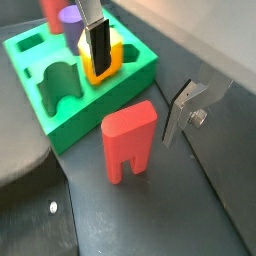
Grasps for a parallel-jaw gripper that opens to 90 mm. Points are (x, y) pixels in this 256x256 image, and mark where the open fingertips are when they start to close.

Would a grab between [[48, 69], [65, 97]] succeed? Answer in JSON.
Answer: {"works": true}

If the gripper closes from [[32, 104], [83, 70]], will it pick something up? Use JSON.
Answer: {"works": true}

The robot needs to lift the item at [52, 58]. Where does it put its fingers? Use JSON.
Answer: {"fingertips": [[35, 99], [79, 71]]}

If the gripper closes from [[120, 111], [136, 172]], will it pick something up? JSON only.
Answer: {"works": true}

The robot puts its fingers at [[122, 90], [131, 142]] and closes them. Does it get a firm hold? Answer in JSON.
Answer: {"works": false, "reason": "finger_hits_object"}

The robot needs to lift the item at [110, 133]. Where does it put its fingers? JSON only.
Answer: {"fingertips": [[97, 147], [156, 128]]}

